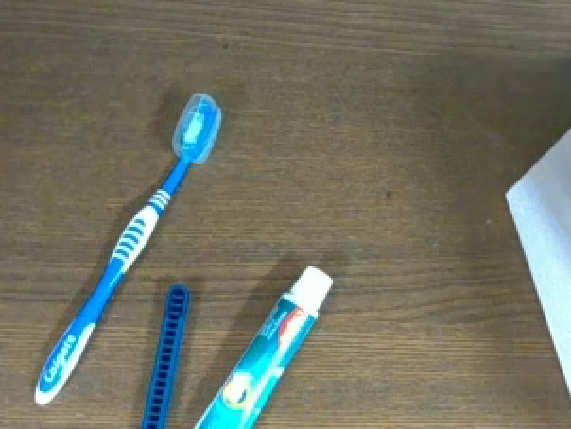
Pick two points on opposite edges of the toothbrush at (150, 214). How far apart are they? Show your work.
Physical size ~ 18.3 cm
Edge pixels: (48, 402), (214, 100)
Size in pixels = sqrt((214 - 48)**2 + (402 - 100)**2) = 345 px
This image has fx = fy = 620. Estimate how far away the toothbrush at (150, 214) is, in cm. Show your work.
Depth = focal length * physical size / size in pixels = 620 * 18.3 / 345 = 32.9 cm
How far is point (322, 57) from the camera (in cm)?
37.9
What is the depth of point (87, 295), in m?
0.334
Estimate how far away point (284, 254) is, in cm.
34.8
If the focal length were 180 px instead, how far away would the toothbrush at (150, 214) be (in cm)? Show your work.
Depth = focal length * physical size / size in pixels = 180 * 18.3 / 345 = 9.5 cm
